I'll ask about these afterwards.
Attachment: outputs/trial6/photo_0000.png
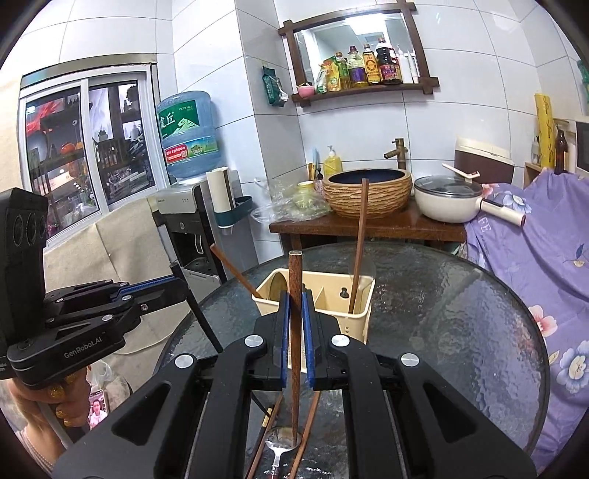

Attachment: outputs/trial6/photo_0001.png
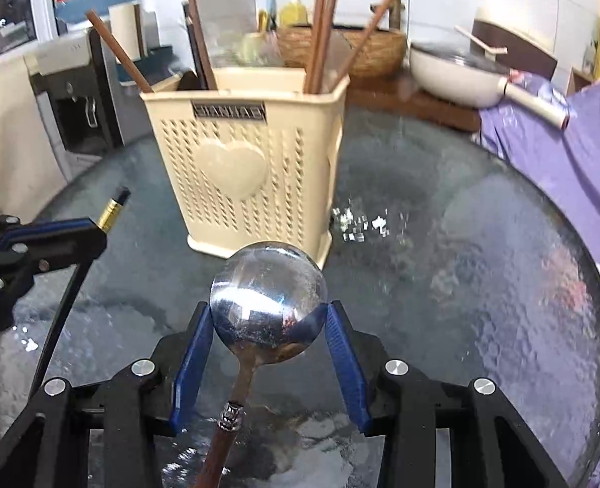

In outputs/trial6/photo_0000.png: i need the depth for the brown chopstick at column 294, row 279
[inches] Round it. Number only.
5
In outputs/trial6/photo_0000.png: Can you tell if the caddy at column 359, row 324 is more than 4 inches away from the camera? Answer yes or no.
Yes.
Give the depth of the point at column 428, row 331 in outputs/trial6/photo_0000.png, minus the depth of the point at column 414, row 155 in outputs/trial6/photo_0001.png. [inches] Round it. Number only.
-4
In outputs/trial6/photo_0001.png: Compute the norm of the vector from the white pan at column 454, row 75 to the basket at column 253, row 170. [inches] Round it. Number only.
25
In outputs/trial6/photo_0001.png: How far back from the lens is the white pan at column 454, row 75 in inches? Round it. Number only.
23
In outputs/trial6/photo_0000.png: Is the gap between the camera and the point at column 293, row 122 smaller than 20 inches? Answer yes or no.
No.
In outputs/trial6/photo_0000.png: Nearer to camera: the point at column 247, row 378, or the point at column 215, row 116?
point at column 247, row 378
